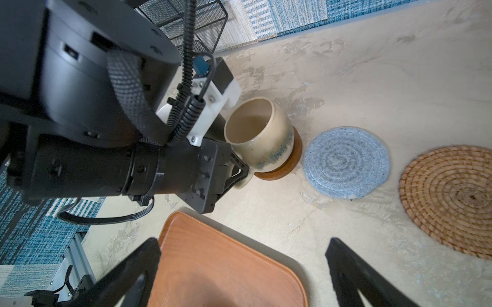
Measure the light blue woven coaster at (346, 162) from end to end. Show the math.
Physical size ≈ 10.2 cm
Opposite edges: (343, 198), (349, 127)
Size in pixels = √((349 - 343)² + (198 - 127)²) = 71 px
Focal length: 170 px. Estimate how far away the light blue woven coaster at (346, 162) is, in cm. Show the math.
Depth = focal length × physical size / size in pixels = 170 × 10.2 / 71 = 24.4 cm
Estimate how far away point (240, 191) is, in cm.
32.7
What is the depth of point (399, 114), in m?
0.241
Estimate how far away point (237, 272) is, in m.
0.268
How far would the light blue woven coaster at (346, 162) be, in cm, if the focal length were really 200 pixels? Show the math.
Depth = focal length × physical size / size in pixels = 200 × 10.2 / 71 = 28.7 cm
